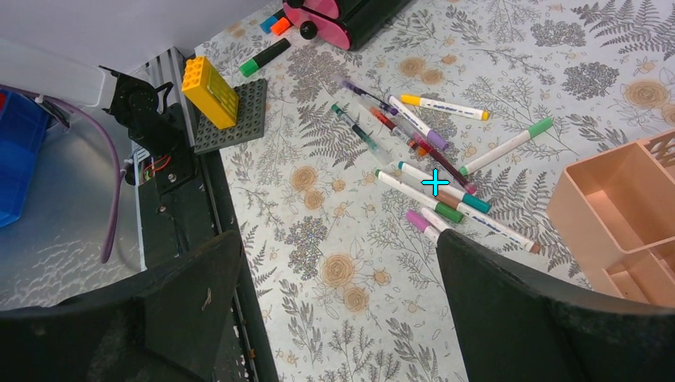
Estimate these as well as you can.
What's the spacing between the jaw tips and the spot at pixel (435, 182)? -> 0.295 m
